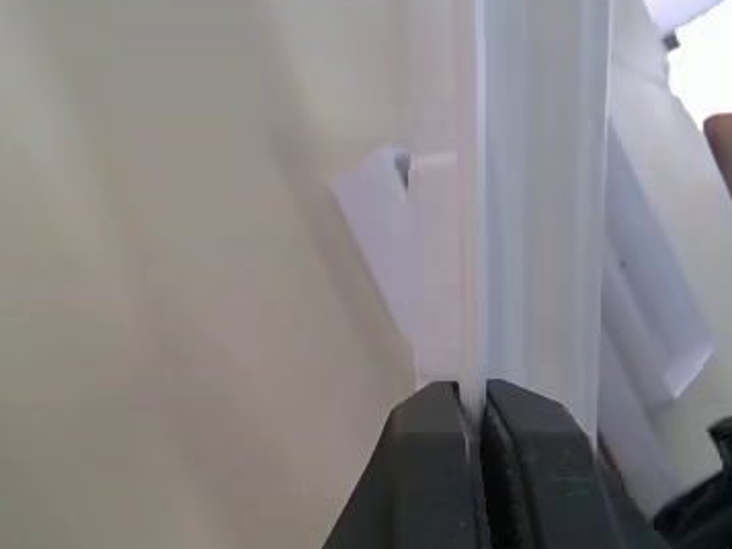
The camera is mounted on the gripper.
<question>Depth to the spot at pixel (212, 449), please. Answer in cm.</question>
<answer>15.7 cm</answer>
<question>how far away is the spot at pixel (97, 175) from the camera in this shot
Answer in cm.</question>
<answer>16.6 cm</answer>
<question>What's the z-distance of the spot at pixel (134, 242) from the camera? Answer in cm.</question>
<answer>16.6 cm</answer>
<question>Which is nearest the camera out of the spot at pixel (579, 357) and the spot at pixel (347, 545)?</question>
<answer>The spot at pixel (347, 545)</answer>
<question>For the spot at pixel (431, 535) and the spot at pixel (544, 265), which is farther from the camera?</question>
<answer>The spot at pixel (544, 265)</answer>
